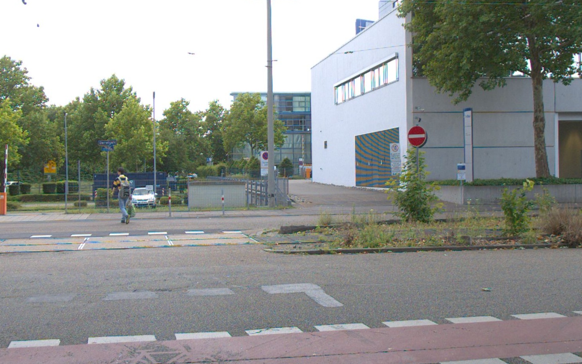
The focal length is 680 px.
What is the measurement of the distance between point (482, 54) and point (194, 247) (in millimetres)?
19648

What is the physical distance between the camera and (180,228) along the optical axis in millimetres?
20207

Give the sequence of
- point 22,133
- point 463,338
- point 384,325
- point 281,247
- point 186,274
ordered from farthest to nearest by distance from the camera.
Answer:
point 22,133, point 281,247, point 186,274, point 384,325, point 463,338

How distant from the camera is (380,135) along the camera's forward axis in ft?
139

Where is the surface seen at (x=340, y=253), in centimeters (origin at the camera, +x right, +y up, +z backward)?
(93, -130, -1299)

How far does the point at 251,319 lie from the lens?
23.6 feet

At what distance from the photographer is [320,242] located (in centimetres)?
1562

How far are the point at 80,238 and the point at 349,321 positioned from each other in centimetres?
1183

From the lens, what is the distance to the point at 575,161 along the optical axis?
169 feet

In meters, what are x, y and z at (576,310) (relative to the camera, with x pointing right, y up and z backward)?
(3.06, -1.32, -7.51)

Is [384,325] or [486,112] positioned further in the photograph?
[486,112]

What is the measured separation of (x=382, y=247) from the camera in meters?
13.3

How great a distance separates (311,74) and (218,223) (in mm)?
39808

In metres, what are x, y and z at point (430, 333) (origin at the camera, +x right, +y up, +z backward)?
(1.33, -1.38, -6.62)

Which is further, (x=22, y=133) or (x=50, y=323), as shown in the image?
(x=22, y=133)

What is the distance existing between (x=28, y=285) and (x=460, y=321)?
5921mm

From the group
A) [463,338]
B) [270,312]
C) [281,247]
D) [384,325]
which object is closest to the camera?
[463,338]

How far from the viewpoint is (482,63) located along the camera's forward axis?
29.1 metres

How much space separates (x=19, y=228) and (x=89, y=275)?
39.8ft

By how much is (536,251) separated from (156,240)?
836cm

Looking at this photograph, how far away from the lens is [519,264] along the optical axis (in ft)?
37.0

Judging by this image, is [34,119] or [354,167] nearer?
[354,167]

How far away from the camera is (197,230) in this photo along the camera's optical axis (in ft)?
63.1
